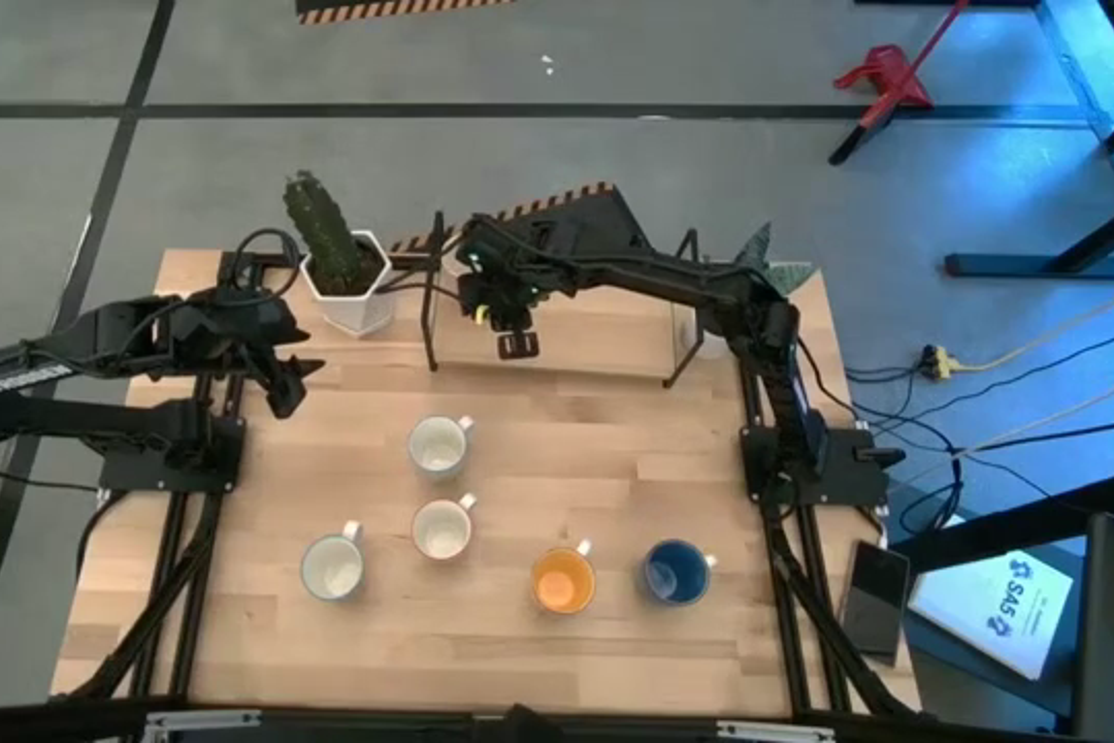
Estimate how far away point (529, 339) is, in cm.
90.3
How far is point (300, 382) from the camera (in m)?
0.79
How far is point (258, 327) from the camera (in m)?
0.77
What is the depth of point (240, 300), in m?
0.71
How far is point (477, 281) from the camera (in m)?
0.87
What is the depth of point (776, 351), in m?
0.73
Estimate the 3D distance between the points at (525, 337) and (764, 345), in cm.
30.7
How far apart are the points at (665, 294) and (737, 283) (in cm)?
7.6
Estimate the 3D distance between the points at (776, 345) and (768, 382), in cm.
10.2
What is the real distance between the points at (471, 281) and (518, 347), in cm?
11.1
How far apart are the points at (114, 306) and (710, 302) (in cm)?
63.1
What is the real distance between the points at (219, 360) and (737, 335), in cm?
58.5
